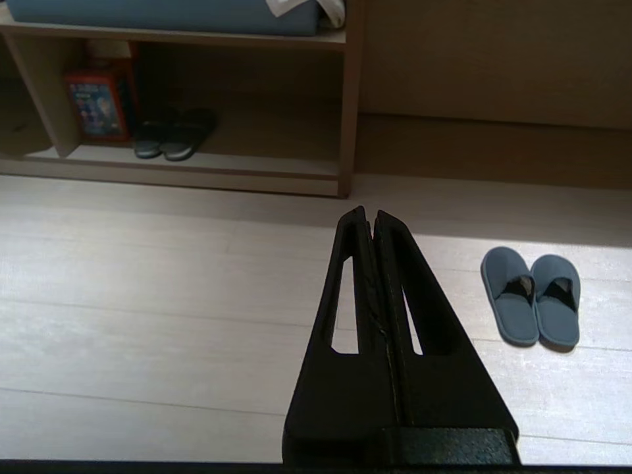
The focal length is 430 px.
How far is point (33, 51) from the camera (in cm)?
105.1
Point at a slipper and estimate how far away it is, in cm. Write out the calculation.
Location: (507, 277)
Endpoints: (490, 303), (533, 290)
Apparent span = √((533 − 490)² + (303 − 290)²) = 45 px
Real span ≈ 9.9 cm
Depth = focal length × real span ÷ apparent span = 430 × 9.9 ÷ 45 = 94.6 cm
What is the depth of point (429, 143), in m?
1.44
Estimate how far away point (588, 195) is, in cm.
125.6
